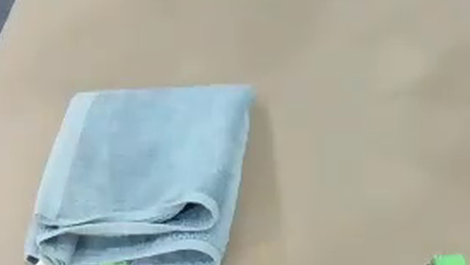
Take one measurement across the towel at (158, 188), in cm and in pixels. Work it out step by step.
Real size ≈ 15.7 cm
Edge pixels: (38, 195), (238, 185)
Apparent size = sqrt((238 - 38)^2 + (195 - 185)^2) = 200 px
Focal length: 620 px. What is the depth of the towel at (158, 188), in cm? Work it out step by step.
Distance = focal length * real size / apparent size = 620 * 15.7 / 200 = 48.7 cm
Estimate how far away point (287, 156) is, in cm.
50.0
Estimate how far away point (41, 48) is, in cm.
63.9
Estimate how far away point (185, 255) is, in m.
0.44
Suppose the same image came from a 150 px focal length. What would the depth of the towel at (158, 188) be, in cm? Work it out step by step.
Distance = focal length * real size / apparent size = 150 * 15.7 / 200 = 11.8 cm
